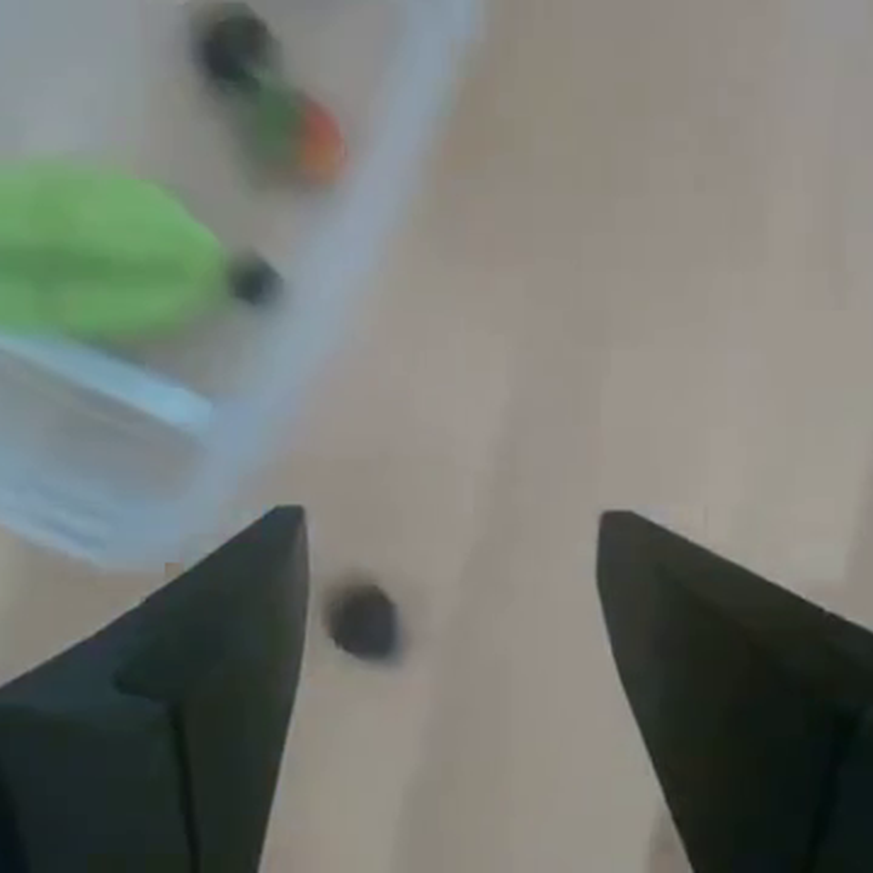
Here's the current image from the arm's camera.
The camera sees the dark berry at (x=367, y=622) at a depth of 0.262 metres.
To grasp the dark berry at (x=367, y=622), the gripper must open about 0.024 metres.
